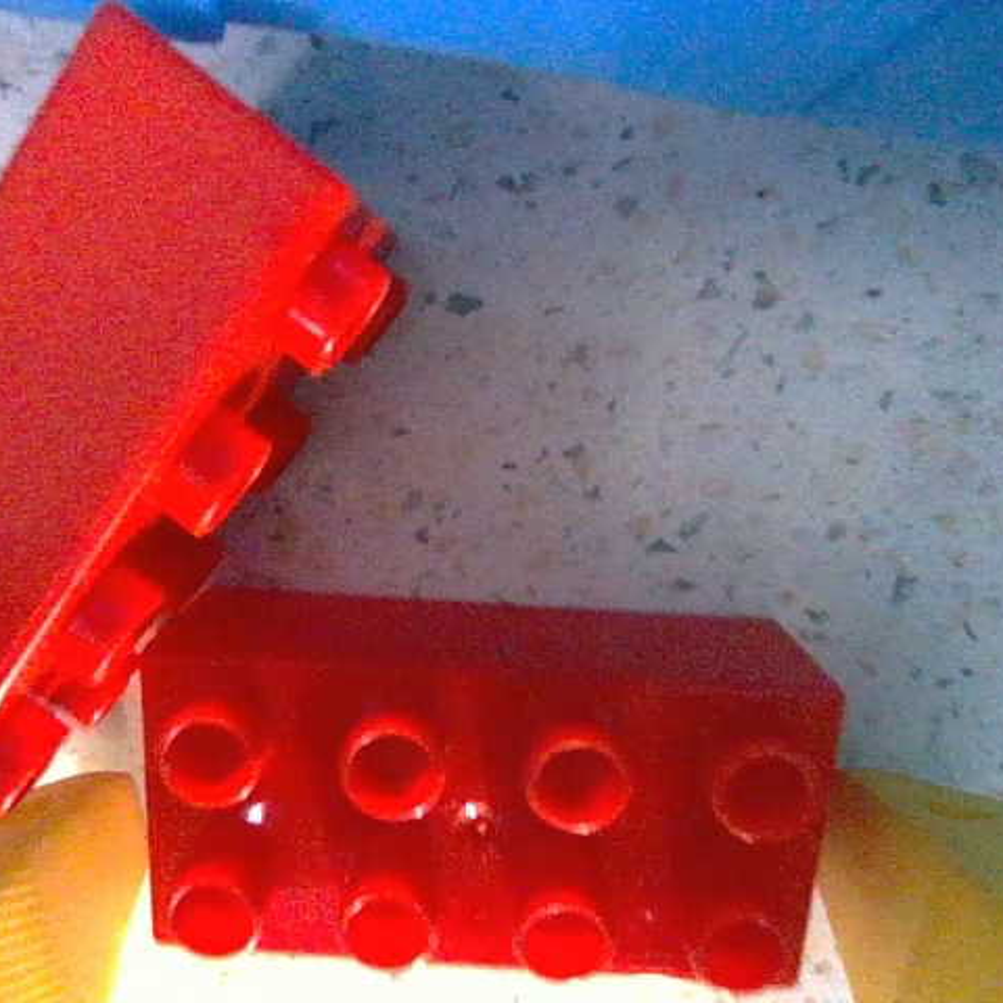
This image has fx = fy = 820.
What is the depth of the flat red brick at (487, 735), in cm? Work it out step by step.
Actual size ≈ 3.4 cm
Edges: (471, 963), (497, 607)
Size in pixels = √((497 − 471)² + (963 − 607)²) = 357 px
Depth = focal length × actual size ÷ size in pixels = 820 × 3.4 ÷ 357 = 7.8 cm
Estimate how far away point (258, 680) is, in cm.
7.3
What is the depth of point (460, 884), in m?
0.07
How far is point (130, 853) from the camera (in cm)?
9.0
